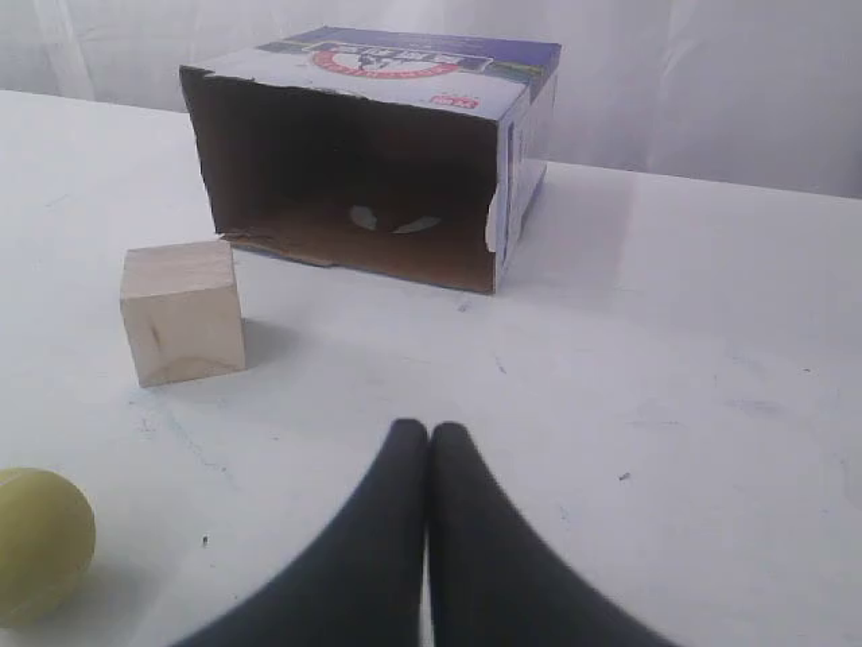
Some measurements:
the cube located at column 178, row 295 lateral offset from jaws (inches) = left 5.4
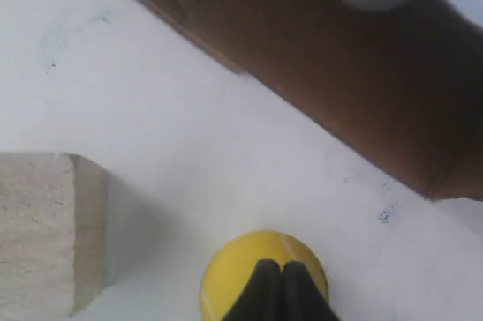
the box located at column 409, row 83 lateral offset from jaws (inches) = right 3.0
